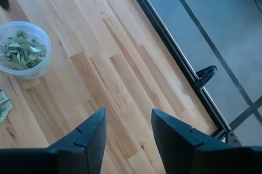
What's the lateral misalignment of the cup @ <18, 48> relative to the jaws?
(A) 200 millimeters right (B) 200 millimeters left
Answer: B
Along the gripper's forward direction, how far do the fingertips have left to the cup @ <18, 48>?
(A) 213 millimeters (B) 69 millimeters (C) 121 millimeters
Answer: A
